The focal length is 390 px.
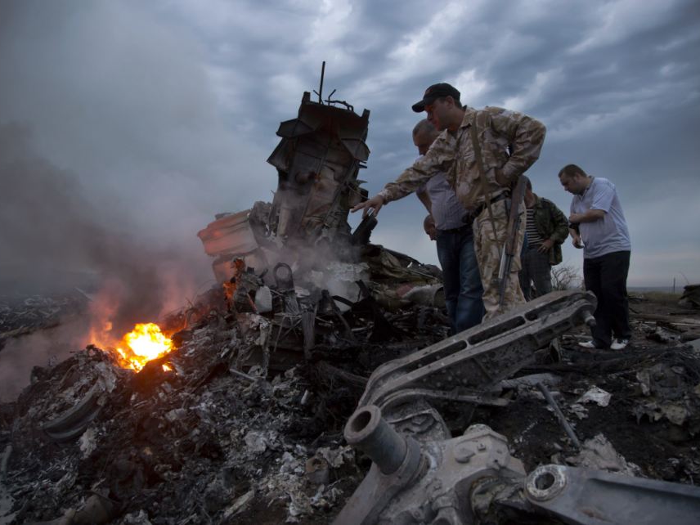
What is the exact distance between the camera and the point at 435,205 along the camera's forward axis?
141 inches

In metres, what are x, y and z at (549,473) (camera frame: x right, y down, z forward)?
(0.68, 0.71, 1.31)

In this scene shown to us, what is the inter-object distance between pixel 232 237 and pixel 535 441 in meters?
7.77

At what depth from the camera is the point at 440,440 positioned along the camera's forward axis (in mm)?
1915

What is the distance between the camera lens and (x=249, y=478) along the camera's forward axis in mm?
2747

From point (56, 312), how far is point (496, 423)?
8.26 meters

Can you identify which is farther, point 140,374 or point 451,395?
point 140,374

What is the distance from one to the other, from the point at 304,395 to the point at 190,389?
4.55 ft

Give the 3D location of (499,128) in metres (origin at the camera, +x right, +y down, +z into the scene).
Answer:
(1.17, -1.05, 3.05)

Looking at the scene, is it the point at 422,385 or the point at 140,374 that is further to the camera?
the point at 140,374

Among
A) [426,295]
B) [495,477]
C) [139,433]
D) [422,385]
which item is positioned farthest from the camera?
[426,295]

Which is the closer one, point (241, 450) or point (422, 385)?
point (422, 385)

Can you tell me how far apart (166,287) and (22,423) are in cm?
760

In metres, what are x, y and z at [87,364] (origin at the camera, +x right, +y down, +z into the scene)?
(-3.19, 1.23, 4.80)

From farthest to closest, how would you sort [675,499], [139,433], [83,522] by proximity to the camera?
[139,433] → [83,522] → [675,499]

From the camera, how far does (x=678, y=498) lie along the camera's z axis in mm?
1094

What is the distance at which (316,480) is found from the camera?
2.48 meters

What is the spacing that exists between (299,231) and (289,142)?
1.94 metres

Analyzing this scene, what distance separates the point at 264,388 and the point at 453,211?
2.47 m

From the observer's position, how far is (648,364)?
2599 millimetres

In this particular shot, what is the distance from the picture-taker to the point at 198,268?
12.7 metres

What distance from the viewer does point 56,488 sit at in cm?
327

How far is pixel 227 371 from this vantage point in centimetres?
435
